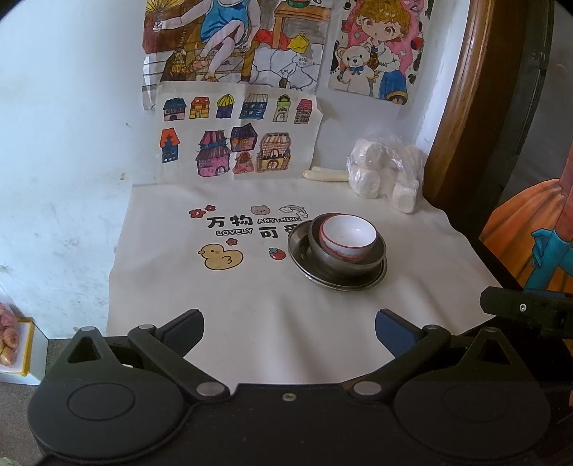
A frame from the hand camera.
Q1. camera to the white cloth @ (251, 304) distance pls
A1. about 0.365 metres

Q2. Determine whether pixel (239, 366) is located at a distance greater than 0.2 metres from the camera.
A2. yep

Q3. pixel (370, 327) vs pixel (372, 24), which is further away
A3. pixel (372, 24)

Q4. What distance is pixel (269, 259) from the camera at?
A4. about 0.440 metres

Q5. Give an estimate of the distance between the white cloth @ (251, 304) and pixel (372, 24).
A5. about 0.655 metres

